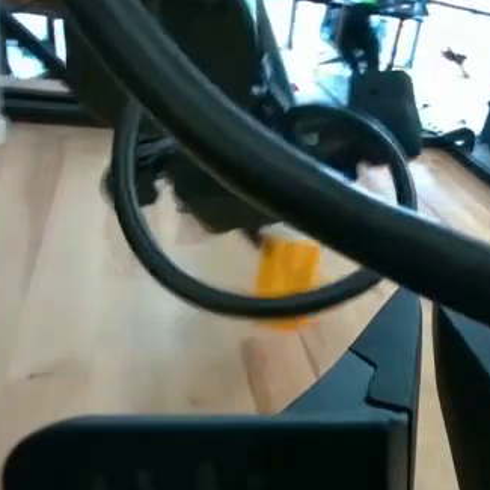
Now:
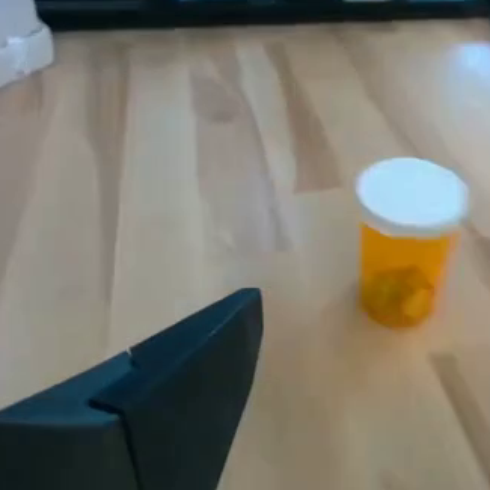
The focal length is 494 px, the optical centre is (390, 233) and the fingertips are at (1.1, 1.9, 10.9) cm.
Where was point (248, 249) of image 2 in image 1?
[133, 275]
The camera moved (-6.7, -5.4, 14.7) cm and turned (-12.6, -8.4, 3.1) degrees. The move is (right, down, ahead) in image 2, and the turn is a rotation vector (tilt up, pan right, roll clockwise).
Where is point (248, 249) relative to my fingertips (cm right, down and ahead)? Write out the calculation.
Same point in image 1: (133, 275)
Lens distortion: small
Corrected for the turn = (133, 275) rotated by (12.6, 8.4, -3.1) degrees = (218, 178)
Parallax in y = 178 - 249 = -71 px
Pixels from centre = 178 - 233 = -55 px
Depth = (focal length × move down - pixels from centre × move ahead) / parallax = (494 × (-5.4) - (-55) × 14.7) / (-71) = (-2667.6 - (-808.5)) / (-71) = -1859.1 / (-71) = 26.2 cm
Right of the camera = (x - centre x) × depth / focal length = (248 - 390) × 26.2 / 494 = -7.5 cm
Down from the camera = (y - centre y) × depth / focal length = (249 - 233) × 26.2 / 494 = 0.8 cm
From the fingertips = (right, down, depth) - fingertips = (-7.5, 0.8, 26.2) - (1.1, 1.9, 10.9) = (-8.6, -1.1, 15.3) cm
Between the fingers? no
